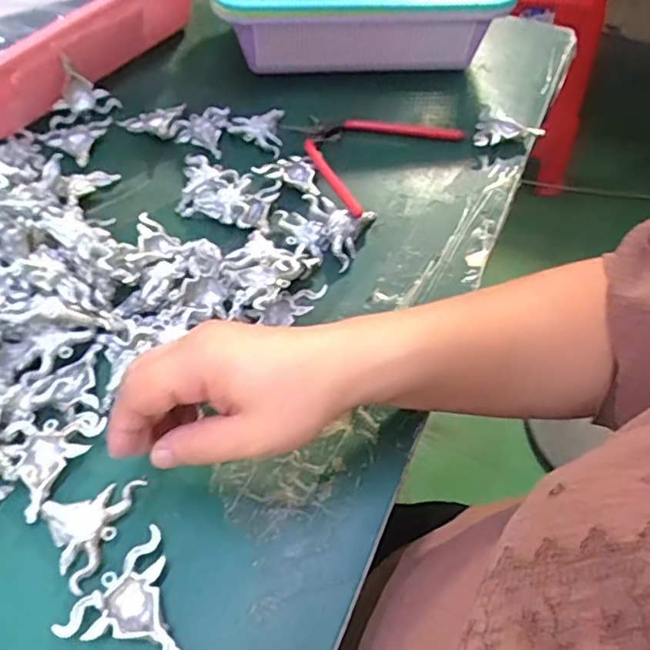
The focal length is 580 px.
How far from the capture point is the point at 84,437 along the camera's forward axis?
0.334m

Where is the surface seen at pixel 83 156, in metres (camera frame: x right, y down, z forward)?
(-0.199, -0.138, 0.479)

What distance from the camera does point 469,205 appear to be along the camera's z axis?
0.462 metres

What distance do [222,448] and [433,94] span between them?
1.346ft

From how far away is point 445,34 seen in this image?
51.7 cm

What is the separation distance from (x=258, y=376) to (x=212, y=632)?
13.4 cm

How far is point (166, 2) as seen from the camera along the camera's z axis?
0.545m

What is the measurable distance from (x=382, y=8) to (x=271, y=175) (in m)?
0.171

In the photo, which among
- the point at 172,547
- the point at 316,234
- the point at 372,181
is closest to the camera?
the point at 172,547

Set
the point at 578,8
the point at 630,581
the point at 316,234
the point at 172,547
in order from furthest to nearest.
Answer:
the point at 578,8 → the point at 316,234 → the point at 172,547 → the point at 630,581

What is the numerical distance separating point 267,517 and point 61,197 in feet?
0.919

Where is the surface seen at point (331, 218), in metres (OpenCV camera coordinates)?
(0.005, -0.077, 0.421)

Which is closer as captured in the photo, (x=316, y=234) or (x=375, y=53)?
(x=316, y=234)

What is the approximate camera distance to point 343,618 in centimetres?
29.5

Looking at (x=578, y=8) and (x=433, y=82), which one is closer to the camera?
(x=433, y=82)

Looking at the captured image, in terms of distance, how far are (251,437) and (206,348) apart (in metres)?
0.046

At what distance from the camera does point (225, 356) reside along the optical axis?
10.16 inches

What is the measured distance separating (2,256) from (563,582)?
37.3 cm

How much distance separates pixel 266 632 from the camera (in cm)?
28.8

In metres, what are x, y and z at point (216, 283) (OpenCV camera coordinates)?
(-0.073, -0.028, 0.391)

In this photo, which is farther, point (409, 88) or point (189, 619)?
point (409, 88)

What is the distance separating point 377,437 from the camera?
1.142 feet

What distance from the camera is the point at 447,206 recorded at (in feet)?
1.517
